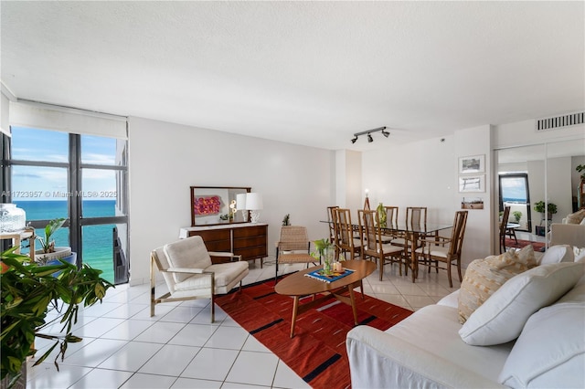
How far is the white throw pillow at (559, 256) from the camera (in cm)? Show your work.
Edge pixels: (540, 261), (574, 257)
Real span ~ 24.2 cm
Apparent span = sqrt((574 - 540)**2 + (261 - 257)**2) = 34 px
Focal length ~ 250 px
Depth = focal length * real span / apparent span = 250 * 24.2 / 34 = 177.9 cm
